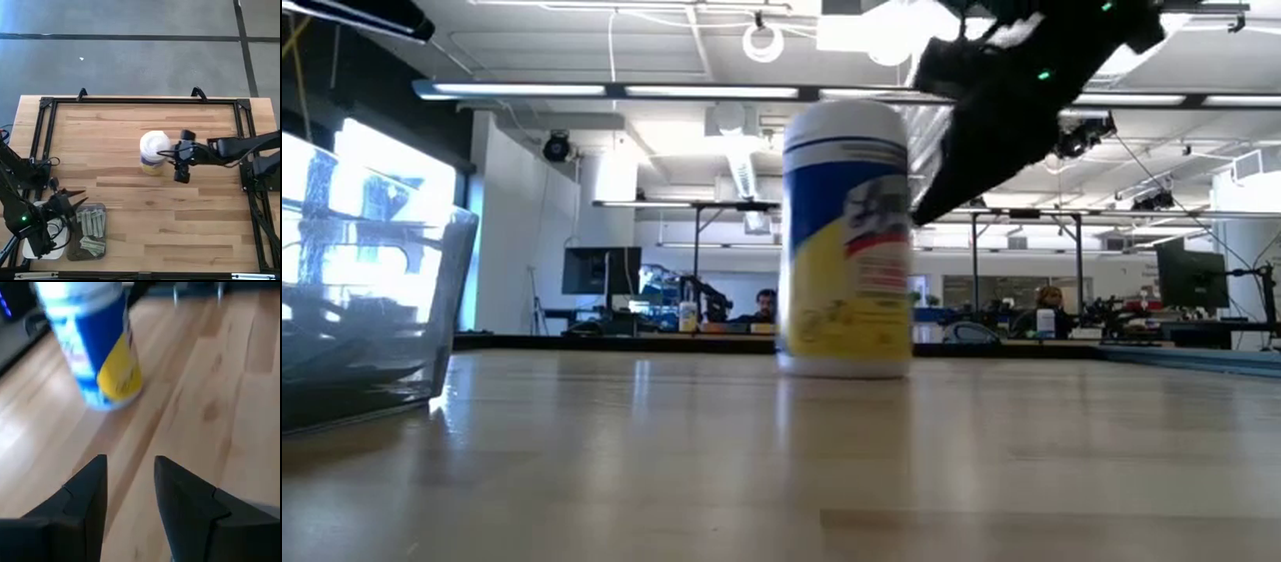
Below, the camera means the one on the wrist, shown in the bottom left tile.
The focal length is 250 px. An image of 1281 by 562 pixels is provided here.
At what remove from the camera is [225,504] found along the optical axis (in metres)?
0.069

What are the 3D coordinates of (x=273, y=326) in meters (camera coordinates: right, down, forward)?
(0.269, -0.194, 0.545)

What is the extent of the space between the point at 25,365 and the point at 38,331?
0.145 m

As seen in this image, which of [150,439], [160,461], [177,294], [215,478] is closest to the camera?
[160,461]

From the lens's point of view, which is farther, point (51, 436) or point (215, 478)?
point (51, 436)

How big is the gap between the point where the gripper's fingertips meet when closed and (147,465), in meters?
0.247

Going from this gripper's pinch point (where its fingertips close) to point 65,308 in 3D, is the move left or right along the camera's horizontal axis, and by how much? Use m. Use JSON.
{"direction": "left", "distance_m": 0.088}

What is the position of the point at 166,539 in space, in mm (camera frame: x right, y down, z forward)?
(28, 132, 284)

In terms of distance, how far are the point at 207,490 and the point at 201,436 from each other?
0.305m

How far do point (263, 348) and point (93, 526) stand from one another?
522 mm

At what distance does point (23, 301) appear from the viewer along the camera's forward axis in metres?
3.657

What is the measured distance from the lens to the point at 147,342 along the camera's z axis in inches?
22.76

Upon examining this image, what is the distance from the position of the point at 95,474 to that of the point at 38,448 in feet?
1.177

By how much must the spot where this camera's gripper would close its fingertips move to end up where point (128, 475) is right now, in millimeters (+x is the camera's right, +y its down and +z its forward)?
(-15, 53, 237)

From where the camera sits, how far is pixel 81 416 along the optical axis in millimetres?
442

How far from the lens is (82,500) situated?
64 millimetres

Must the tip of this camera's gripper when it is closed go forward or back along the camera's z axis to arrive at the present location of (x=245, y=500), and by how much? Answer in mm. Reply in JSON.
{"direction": "forward", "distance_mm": 193}

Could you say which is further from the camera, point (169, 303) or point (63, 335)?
point (169, 303)

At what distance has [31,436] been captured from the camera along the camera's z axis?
426 mm

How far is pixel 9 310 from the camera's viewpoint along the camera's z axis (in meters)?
3.557

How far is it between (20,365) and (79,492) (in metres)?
0.628

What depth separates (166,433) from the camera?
0.386m

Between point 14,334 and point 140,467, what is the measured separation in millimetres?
3725

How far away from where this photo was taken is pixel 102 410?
1.439 ft

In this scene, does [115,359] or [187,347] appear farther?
[187,347]

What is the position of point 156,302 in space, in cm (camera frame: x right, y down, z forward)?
(4.5, -33.6, 71.9)

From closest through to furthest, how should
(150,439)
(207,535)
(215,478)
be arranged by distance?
1. (207,535)
2. (215,478)
3. (150,439)
